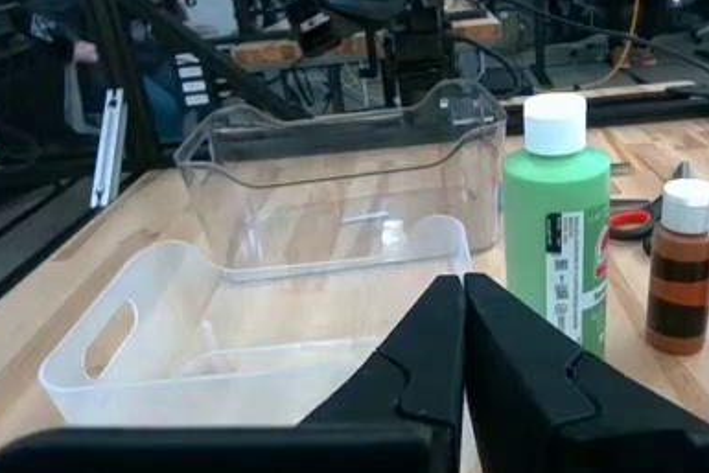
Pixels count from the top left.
If you number the objects in this photo along a horizontal line so that the green bottle @ (558, 172) gets a smaller number than the brownish bottle @ (685, 238), do you start counting from the left or right?
left
If the green bottle @ (558, 172) and the brownish bottle @ (685, 238) traded places in a tray, with the brownish bottle @ (685, 238) moving to where the green bottle @ (558, 172) is, which way in the image would the brownish bottle @ (685, 238) move, left or right?
left
